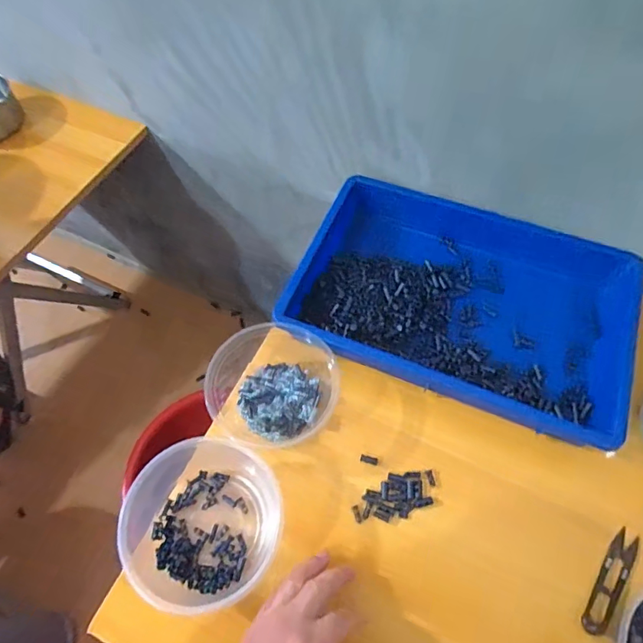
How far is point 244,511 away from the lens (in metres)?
0.47

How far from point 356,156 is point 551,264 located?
0.29 m

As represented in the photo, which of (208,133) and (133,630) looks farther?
(208,133)

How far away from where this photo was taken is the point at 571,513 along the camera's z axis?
48.9 centimetres

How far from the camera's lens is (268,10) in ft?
1.74

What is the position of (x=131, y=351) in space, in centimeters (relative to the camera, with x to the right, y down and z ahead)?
(-47.6, 7.6, 116.8)

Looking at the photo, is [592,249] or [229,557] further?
[592,249]

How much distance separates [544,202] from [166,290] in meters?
0.92

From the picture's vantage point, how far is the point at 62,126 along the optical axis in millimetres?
827

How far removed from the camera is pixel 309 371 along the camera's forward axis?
54.7 cm

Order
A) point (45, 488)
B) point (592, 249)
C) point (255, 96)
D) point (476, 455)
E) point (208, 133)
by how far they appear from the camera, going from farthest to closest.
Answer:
point (45, 488)
point (208, 133)
point (255, 96)
point (592, 249)
point (476, 455)

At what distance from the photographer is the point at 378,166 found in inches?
24.56

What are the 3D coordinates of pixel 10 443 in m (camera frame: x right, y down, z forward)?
(-0.700, 0.275, 1.042)

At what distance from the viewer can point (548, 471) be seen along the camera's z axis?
50.6 cm

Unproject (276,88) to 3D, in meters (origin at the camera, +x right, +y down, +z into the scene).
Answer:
(-0.059, -0.305, 0.612)

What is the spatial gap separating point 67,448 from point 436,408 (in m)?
0.89

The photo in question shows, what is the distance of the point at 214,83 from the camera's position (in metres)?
0.66

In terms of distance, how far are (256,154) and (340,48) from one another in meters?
0.26

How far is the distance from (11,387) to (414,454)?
2.971ft

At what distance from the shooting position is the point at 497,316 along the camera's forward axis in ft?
1.88

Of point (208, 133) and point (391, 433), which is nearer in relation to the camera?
point (391, 433)

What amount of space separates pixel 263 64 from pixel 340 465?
49.5 cm

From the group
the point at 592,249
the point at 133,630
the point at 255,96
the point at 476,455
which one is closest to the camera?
the point at 133,630
